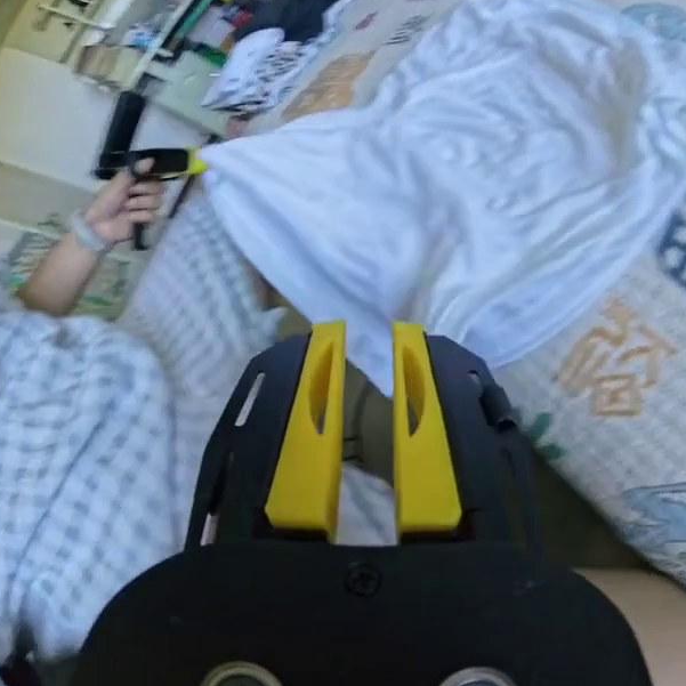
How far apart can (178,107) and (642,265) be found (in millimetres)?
2571

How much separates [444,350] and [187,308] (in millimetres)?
299

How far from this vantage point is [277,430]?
78 mm

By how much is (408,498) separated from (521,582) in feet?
0.094

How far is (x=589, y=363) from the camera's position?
0.483 ft

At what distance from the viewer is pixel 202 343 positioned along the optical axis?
0.301m

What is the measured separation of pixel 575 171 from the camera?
0.165 meters

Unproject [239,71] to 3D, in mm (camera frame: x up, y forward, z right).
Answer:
(534, 485, -219)

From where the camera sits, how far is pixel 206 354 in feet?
0.966

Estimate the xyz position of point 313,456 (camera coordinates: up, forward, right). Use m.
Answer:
(-0.026, 0.072, -0.007)

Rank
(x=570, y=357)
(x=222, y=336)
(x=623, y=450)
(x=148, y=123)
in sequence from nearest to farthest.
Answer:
(x=623, y=450)
(x=570, y=357)
(x=222, y=336)
(x=148, y=123)

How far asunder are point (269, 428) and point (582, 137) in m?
0.267

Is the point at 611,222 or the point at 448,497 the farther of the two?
the point at 611,222

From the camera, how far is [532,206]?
182 millimetres

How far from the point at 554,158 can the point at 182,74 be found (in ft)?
8.109

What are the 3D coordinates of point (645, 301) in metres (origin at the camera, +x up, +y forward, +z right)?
(0.022, 0.129, 0.169)

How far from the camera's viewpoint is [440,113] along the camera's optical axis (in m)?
0.250

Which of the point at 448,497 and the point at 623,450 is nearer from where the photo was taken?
the point at 448,497

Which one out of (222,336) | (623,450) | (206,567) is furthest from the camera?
(222,336)

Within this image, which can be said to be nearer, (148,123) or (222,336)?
(222,336)

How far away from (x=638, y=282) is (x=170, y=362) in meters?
0.358

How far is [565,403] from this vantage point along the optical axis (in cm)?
15.4

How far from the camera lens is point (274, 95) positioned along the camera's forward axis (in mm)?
532
